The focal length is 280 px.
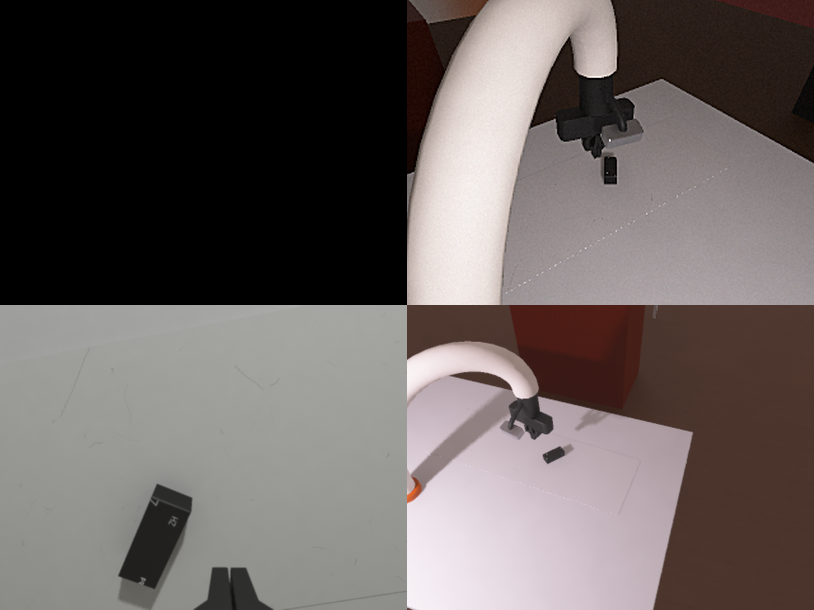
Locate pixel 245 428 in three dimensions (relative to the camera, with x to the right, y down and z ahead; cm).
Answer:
(2.9, -2.0, 19.1)

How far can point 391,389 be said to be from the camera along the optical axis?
18.5cm

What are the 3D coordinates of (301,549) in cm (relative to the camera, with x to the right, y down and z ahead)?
(7.7, 7.2, 21.8)

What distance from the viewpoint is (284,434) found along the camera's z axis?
19.3 centimetres

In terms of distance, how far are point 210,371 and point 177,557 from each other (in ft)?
0.462

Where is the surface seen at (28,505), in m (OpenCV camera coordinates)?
(-0.128, 0.035, 0.205)

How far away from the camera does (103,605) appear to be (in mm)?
230

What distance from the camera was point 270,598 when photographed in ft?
0.754

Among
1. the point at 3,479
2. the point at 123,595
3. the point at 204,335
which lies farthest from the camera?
the point at 123,595

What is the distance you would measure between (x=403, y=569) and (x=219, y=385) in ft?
0.680

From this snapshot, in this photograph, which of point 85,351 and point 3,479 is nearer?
point 85,351

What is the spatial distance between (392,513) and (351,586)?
6.9 cm

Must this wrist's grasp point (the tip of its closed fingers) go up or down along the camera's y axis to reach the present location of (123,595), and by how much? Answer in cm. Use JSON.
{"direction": "down", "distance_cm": 5.8}

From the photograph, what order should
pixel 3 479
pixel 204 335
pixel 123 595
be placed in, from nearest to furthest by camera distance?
pixel 204 335 → pixel 3 479 → pixel 123 595

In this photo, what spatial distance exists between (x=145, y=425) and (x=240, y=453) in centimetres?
6.8

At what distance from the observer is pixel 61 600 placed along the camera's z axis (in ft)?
0.749

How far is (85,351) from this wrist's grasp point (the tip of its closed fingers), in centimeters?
16.0

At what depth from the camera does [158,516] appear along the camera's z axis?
18.2 centimetres

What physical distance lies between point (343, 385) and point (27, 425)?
213 millimetres

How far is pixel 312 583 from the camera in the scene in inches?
8.91

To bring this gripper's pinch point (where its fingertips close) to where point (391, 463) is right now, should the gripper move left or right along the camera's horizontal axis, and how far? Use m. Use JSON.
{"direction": "right", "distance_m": 0.123}

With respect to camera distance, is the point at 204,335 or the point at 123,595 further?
the point at 123,595

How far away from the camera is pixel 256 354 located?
178 mm

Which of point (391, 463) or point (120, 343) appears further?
point (391, 463)

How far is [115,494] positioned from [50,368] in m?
0.094

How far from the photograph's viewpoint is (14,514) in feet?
0.679

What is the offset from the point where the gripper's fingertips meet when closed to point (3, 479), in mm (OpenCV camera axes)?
(-153, -38, 84)
